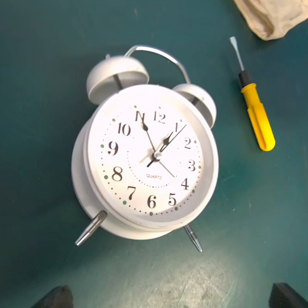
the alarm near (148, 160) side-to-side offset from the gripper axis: 0.7 inches to the left.
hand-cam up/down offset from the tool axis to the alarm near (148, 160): 0.9 inches up.
